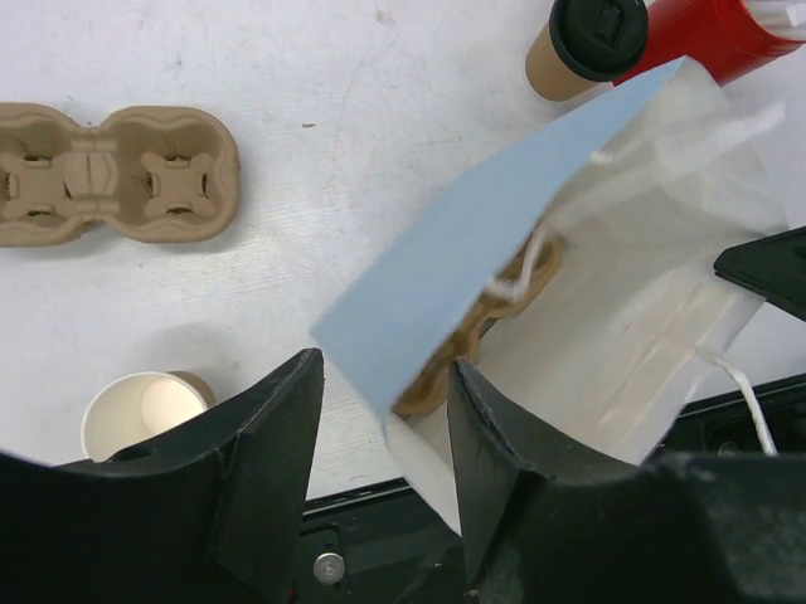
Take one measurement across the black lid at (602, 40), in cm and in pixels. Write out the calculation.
Physical size ≈ 7.9 cm
Edges: (552, 40), (645, 40)
Apparent size = 645 - 552 = 93 px
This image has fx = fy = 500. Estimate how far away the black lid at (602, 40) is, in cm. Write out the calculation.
Distance from the camera = focal length * physical size / apparent size = 500 * 7.9 / 93 = 42.5 cm
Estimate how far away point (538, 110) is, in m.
0.50
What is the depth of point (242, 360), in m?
0.45
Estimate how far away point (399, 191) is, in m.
0.48
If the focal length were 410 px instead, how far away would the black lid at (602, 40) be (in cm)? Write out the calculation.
Distance from the camera = focal length * physical size / apparent size = 410 * 7.9 / 93 = 34.8 cm
